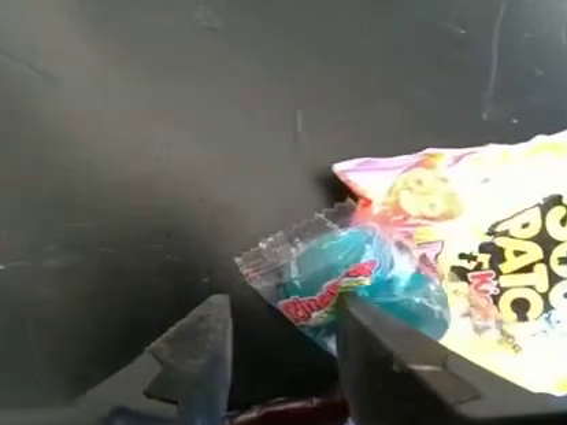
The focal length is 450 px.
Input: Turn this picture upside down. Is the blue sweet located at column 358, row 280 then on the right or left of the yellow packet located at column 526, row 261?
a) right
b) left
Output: a)
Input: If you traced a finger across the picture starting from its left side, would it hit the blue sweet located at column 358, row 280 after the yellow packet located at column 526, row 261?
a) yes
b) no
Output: b)
